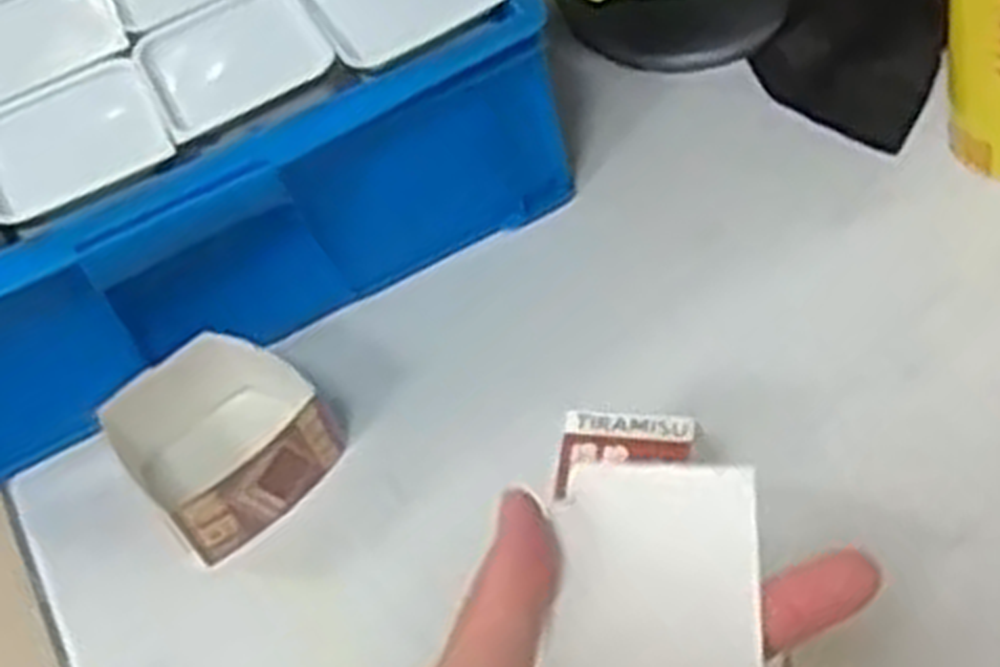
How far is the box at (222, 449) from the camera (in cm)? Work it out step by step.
Edge pixels: (165, 359), (293, 510)
Actual span ≈ 10.7 cm
Apparent span = sqrt((293 - 165)^2 + (510 - 359)^2) = 198 px
Focal length ≈ 1430 px
Distance from the camera = focal length * actual span / apparent span = 1430 * 10.7 / 198 = 77.3 cm
